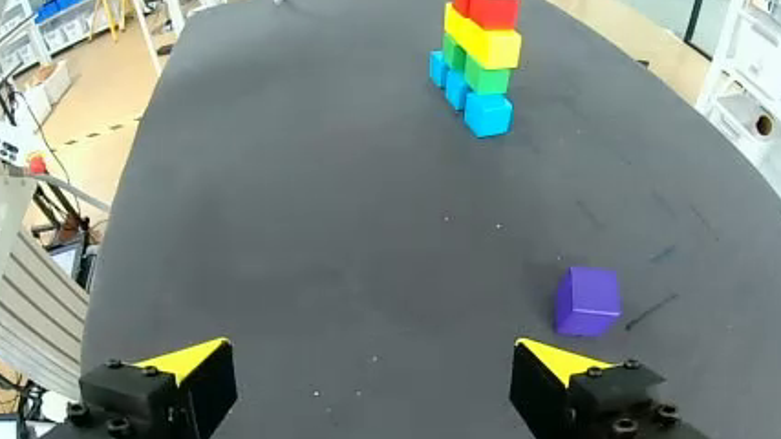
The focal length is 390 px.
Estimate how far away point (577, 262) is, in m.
0.24
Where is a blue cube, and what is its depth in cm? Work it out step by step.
Pixel: (487, 112)
Endpoints: (465, 115), (511, 115)
Apparent size = 511 - 465 = 46 px
True size: about 4.0 cm
Distance = focal length * true size / apparent size = 390 * 4.0 / 46 = 33.9 cm
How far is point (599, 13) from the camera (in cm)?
257.7
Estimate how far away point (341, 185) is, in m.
0.29
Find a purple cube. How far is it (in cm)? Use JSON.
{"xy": [588, 304], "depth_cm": 18.3}
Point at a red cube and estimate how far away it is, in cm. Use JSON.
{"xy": [494, 8], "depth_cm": 27.1}
